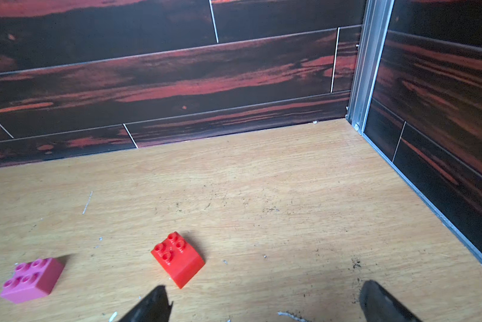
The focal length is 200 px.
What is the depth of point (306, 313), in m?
0.180
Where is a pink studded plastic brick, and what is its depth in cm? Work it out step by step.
Pixel: (31, 280)
Edge pixels: (28, 262), (37, 298)
Size in pixels = √((37 − 28)² + (298 − 262)²) = 37 px
Actual size ≈ 3.8 cm
Distance = focal length × actual size / size in pixels = 200 × 3.8 / 37 = 20.5 cm
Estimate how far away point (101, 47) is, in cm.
35.1
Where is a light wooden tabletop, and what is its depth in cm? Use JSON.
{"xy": [297, 187], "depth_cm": 30.4}
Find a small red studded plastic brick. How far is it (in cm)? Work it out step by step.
Pixel: (177, 258)
Edge pixels: (164, 240), (193, 276)
Size in pixels = √((193 − 164)² + (276 − 240)²) = 46 px
Actual size ≈ 5.0 cm
Distance = focal length × actual size / size in pixels = 200 × 5.0 / 46 = 21.7 cm
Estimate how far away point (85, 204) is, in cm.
31.6
